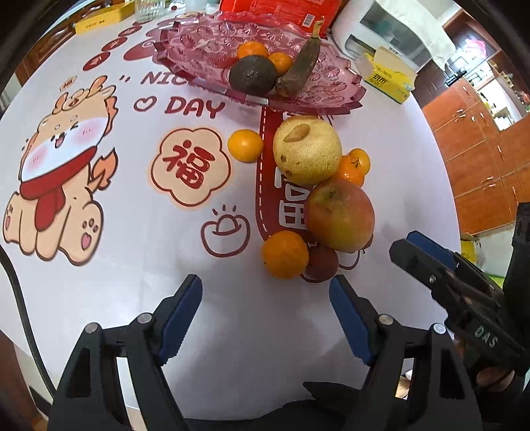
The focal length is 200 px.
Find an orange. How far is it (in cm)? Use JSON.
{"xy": [284, 253], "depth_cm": 15.7}
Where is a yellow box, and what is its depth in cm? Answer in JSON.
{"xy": [385, 71], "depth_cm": 31.1}
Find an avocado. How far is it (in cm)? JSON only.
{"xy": [254, 75], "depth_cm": 18.3}
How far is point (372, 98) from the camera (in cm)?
33.3
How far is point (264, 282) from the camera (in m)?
0.182
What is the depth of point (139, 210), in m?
0.163
